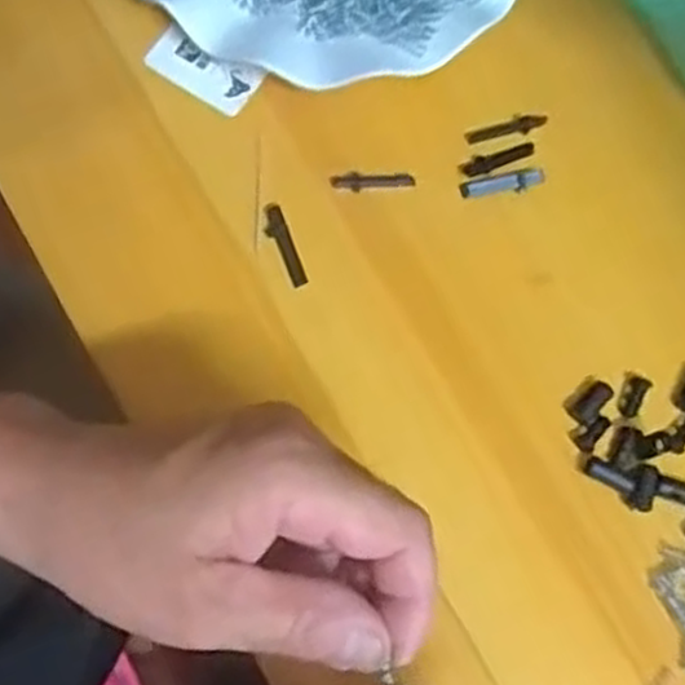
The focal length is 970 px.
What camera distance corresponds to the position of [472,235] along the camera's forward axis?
424 millimetres

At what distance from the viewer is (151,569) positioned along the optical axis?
0.270 metres

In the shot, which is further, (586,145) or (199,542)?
(586,145)

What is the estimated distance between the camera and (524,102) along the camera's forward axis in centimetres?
43.8

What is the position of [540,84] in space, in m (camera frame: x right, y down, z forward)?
(0.085, -0.112, 0.439)

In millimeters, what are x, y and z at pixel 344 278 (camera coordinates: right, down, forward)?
(0, -27, 411)

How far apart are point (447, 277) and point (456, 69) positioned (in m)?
0.090

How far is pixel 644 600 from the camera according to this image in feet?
1.266

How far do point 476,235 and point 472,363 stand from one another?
5.6 cm

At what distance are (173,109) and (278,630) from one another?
24.4 cm

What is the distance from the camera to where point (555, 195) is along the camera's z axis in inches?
17.06

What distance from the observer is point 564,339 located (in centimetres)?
41.3

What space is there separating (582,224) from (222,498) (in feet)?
0.762

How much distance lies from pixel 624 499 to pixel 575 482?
20 mm

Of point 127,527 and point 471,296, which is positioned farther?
point 471,296

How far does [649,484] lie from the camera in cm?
39.6

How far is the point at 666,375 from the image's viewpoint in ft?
1.352

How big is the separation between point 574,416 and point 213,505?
188 millimetres

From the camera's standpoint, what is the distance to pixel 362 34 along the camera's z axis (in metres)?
0.426

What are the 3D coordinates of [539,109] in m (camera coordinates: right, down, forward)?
(0.085, -0.102, 0.440)
